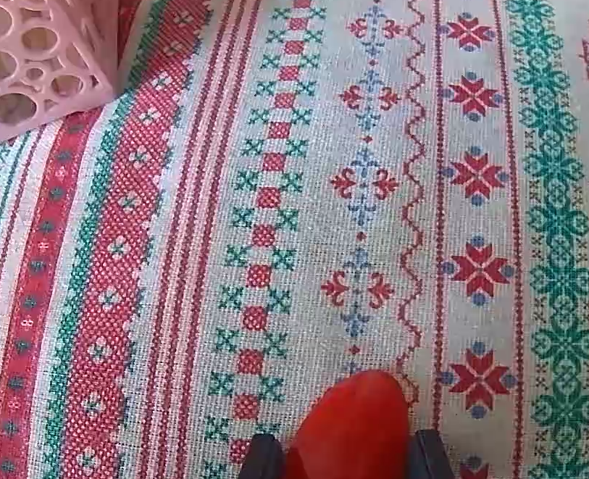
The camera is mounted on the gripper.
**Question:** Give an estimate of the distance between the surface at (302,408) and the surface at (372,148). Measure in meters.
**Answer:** 0.074

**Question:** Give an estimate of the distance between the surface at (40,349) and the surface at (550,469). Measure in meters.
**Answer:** 0.142

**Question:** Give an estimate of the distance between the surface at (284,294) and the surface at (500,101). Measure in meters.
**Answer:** 0.089

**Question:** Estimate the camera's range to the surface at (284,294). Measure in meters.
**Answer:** 0.138

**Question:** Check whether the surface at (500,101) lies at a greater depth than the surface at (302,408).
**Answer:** Yes

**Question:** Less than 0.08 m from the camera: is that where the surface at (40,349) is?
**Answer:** No

